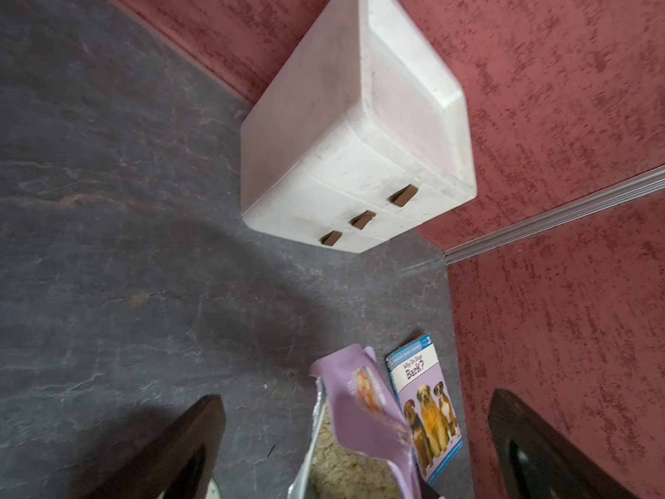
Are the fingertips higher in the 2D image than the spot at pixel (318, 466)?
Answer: Yes.
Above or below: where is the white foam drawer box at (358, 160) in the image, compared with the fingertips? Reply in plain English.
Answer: In the image, the white foam drawer box at (358, 160) is above the fingertips.
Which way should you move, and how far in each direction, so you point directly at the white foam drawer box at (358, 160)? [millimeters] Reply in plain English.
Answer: The lateral and vertical move bringing the gripper in line with the white foam drawer box at (358, 160) is 2 mm right and 29 mm up.
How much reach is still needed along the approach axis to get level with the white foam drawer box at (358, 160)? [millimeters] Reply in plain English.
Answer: In the pointing direction, the distance still to close between the jaws and the white foam drawer box at (358, 160) is 252 mm.
